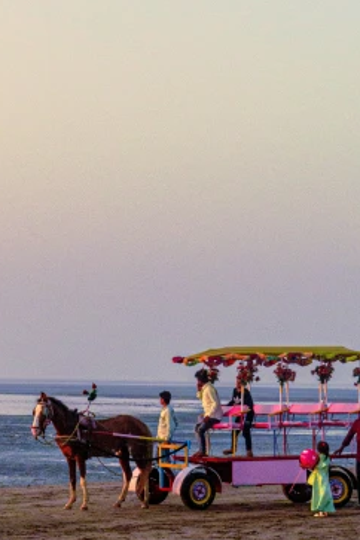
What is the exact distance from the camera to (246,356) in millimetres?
26154

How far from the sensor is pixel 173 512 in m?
25.3

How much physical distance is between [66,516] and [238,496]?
5.95 metres

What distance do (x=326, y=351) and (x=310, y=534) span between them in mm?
5383

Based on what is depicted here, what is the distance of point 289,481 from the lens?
25.7m

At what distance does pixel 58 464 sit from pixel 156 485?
17.5m

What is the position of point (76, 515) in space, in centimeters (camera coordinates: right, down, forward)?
(-188, 446, 2480)

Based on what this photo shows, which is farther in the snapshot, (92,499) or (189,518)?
(92,499)

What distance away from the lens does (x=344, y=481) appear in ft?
86.1

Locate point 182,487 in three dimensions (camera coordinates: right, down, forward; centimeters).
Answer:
(4, 401, 2516)

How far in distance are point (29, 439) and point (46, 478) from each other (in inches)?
874

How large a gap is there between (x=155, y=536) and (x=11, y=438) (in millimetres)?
40992

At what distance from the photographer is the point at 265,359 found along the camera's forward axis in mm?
26323

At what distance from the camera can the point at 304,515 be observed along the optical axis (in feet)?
81.5

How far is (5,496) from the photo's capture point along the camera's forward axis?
2916cm

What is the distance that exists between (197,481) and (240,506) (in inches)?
70.3

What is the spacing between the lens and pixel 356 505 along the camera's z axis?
88.4 ft

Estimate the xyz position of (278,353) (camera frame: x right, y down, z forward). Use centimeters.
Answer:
(191, 161, 2613)

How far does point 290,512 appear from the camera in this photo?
2546 cm
